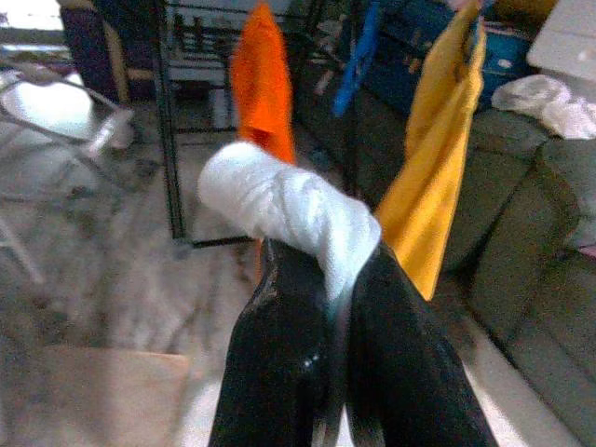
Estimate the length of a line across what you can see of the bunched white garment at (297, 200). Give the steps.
Actual size ≈ 1.6 cm
Opposite edges: (270, 238), (317, 175)
Size in the image = √((317 − 270)² + (238 − 175)²) = 79 px
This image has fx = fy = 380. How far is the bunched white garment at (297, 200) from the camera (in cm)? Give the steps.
Distance from the camera = focal length × actual size / size in the image = 380 × 1.6 / 79 = 7.7 cm
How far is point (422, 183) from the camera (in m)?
0.699
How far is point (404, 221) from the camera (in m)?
0.722
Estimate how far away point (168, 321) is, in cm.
96.5
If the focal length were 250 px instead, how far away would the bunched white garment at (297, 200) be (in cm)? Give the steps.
Distance from the camera = focal length × actual size / size in the image = 250 × 1.6 / 79 = 5.1 cm
